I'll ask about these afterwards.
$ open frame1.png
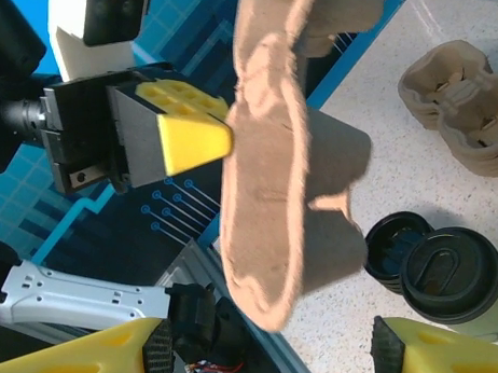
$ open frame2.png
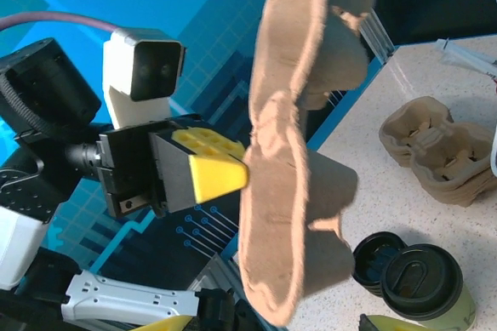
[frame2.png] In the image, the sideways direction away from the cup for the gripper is left.
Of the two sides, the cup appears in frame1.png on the right.
